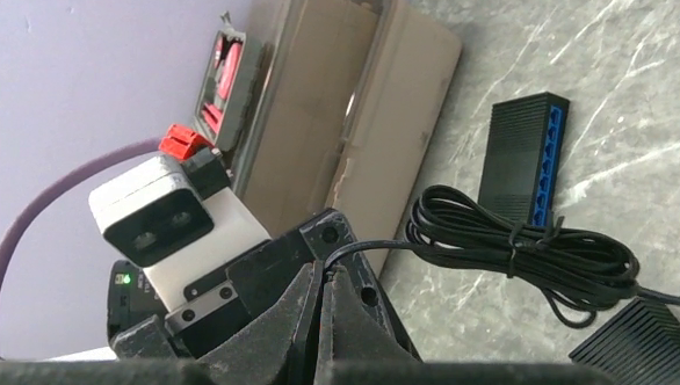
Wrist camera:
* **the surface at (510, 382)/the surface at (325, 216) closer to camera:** surface at (510, 382)
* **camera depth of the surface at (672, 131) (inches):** 14
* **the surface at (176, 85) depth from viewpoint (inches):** 27
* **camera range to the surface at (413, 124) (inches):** 23
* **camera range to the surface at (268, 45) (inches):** 20
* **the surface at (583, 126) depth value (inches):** 16
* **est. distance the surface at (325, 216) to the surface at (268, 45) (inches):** 13
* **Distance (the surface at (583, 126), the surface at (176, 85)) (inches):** 20
